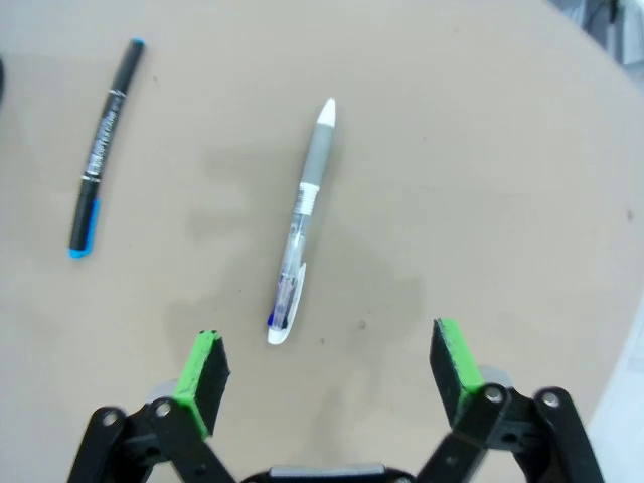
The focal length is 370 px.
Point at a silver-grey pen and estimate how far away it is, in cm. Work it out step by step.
Location: (294, 271)
Edge pixels: (276, 343), (332, 97)
Size in the image = √((332 - 276)² + (343 - 97)²) = 252 px
Real size ≈ 14.8 cm
Distance = focal length · real size / size in the image = 370 · 14.8 / 252 = 21.7 cm
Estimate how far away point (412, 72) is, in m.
0.209
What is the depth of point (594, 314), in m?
0.261
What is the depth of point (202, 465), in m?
0.071
